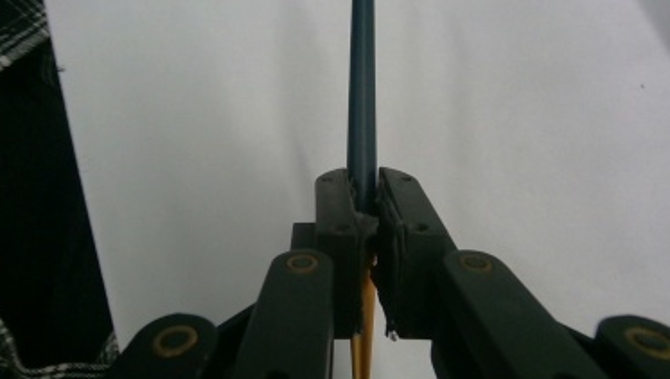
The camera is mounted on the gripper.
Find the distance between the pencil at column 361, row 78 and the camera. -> Close to 9.7 cm.
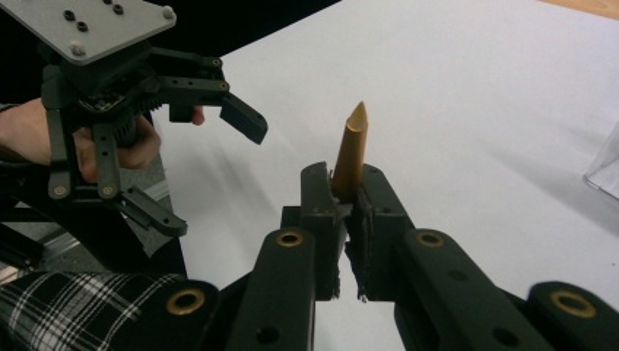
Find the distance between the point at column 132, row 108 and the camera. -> Close to 21.4 cm.
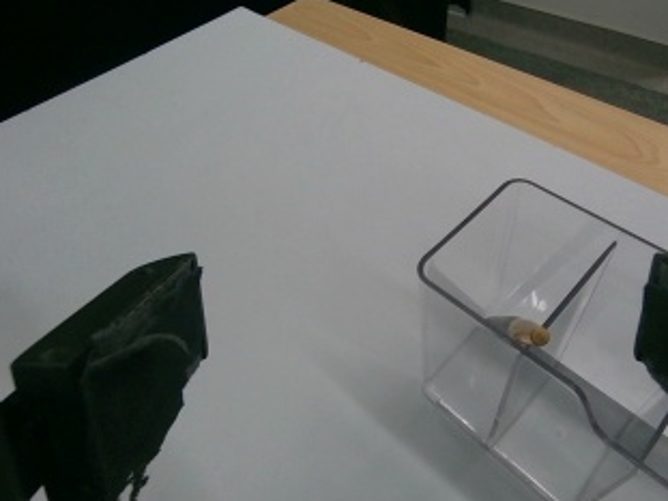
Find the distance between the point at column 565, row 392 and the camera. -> Close to 13.1 cm.
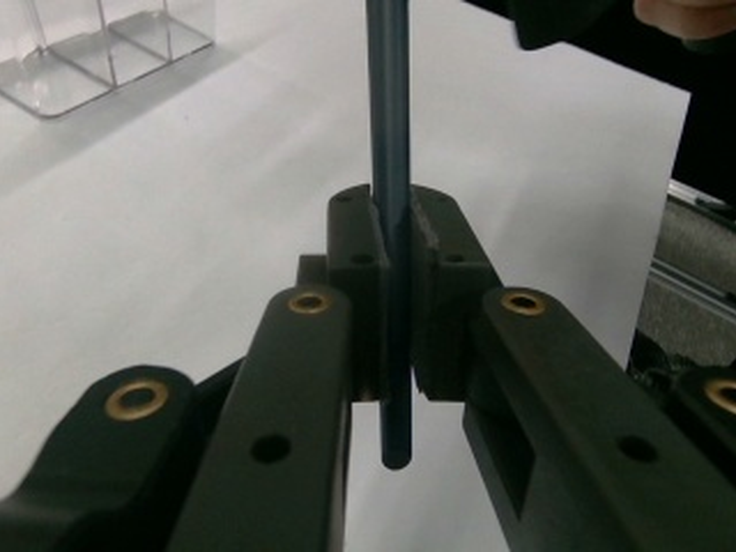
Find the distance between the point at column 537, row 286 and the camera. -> Close to 24.6 cm.
